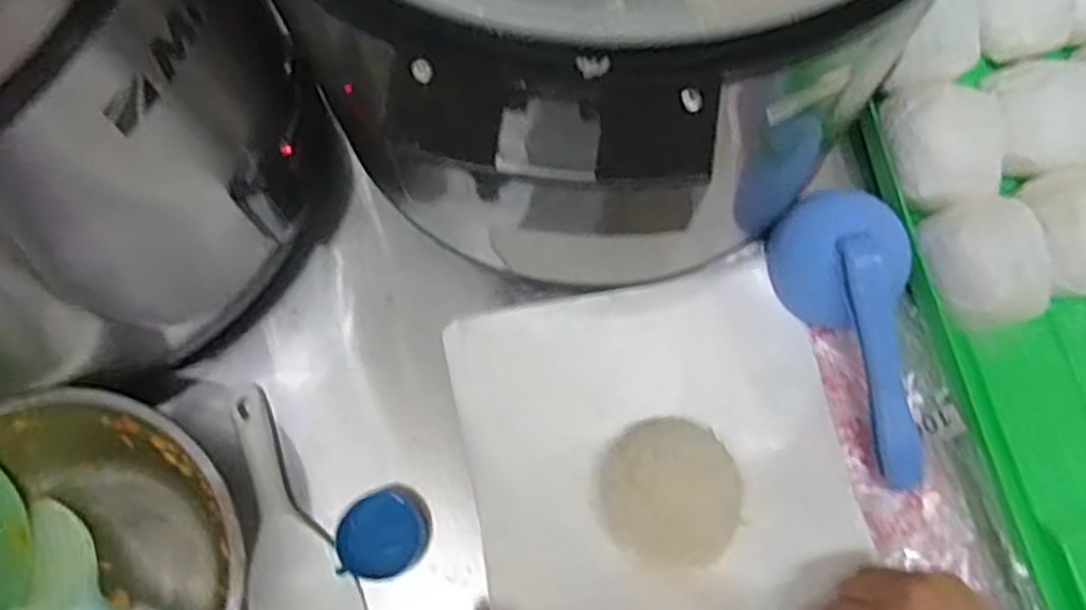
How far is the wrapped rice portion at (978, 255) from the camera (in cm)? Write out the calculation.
Endpoints: (967, 199), (1010, 327)
Real span ≈ 9.4 cm
Span in the image = sqrt((1010 - 967)^2 + (327 - 199)^2) = 135 px
Focal length ≈ 830 px
Distance from the camera = focal length * real span / span in the image = 830 * 9.4 / 135 = 57.8 cm
